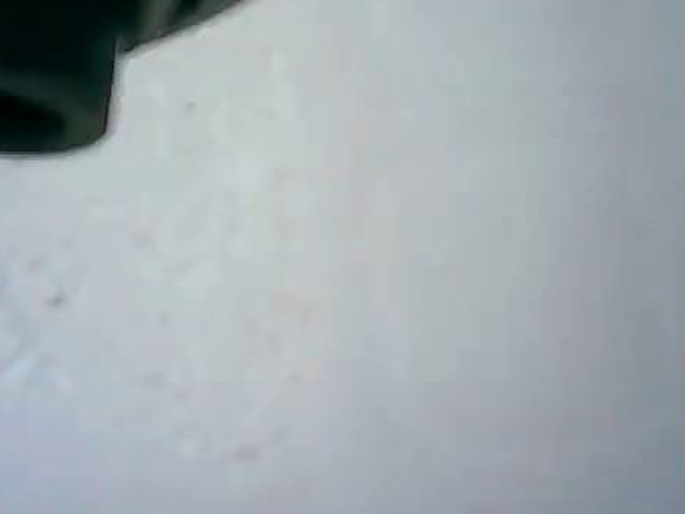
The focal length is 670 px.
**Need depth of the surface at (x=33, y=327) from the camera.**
260 millimeters

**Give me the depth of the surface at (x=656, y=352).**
268 millimeters

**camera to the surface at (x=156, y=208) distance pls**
252 millimeters

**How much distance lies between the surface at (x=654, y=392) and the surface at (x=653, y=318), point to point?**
31 millimeters

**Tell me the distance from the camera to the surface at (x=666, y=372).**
269 millimeters

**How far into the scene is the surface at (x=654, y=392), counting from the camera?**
271 millimeters

